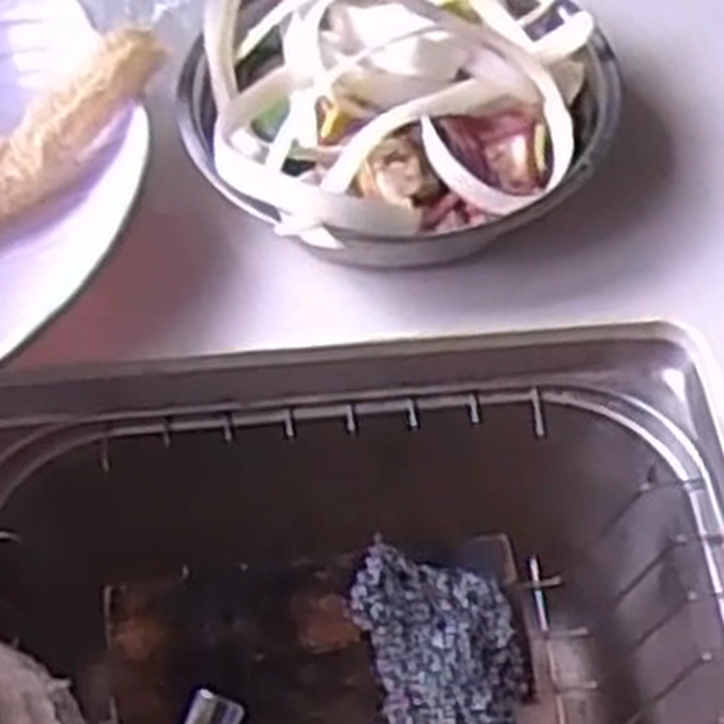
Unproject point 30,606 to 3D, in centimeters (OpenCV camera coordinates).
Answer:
(-16.4, 12.1, 64.1)

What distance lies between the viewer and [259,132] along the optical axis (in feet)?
2.080

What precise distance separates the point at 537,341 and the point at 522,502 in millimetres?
83

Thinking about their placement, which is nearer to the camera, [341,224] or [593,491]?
[341,224]

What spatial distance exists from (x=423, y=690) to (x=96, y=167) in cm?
30.3

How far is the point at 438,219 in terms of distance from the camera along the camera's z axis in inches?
23.63

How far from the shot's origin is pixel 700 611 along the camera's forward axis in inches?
22.71

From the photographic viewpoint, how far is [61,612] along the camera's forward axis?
64.6 centimetres

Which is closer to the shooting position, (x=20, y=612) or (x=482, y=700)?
(x=482, y=700)

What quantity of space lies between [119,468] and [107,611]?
0.076m

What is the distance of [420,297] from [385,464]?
0.273ft

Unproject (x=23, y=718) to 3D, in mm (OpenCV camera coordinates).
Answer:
(-46, 49, 176)

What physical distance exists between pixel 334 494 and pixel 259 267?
0.382 feet

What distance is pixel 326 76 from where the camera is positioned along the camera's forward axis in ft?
2.034

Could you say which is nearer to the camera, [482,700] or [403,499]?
[482,700]

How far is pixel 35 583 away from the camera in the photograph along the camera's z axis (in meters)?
0.637

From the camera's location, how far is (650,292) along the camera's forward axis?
0.622 m

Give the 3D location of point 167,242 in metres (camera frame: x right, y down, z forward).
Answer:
(-0.101, -0.062, 0.685)

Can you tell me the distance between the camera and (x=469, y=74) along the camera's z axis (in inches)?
24.69

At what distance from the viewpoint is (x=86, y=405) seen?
0.625 m

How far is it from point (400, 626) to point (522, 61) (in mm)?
268
